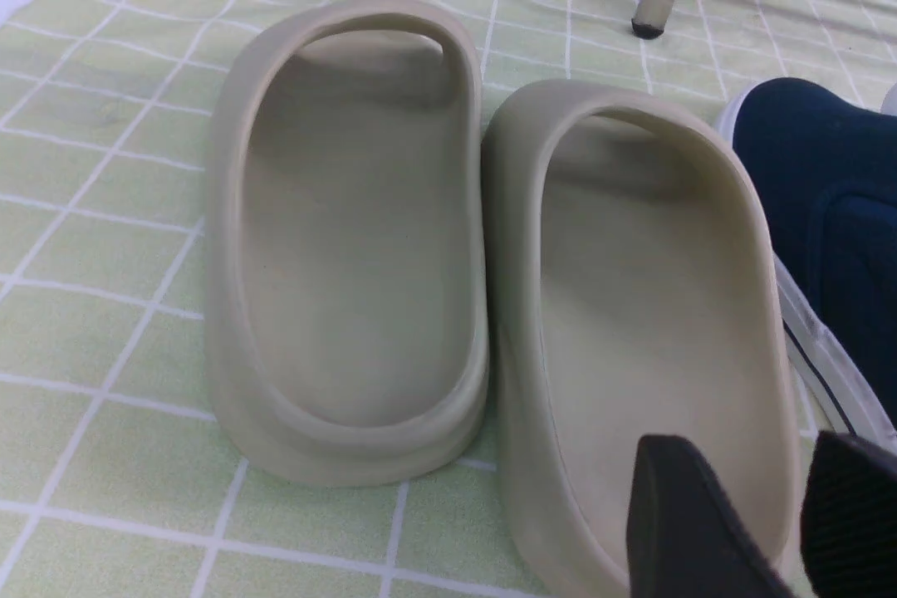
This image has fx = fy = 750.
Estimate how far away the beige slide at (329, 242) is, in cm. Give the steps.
True span ≈ 8.5 cm
Endpoints: (207, 242), (482, 242)
Span in pixels = 482 - 207 = 275 px
Distance = focal length * true span / span in pixels = 750 * 8.5 / 275 = 23.2 cm
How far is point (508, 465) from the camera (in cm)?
21.5
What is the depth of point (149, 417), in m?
0.225
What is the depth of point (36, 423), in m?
0.216
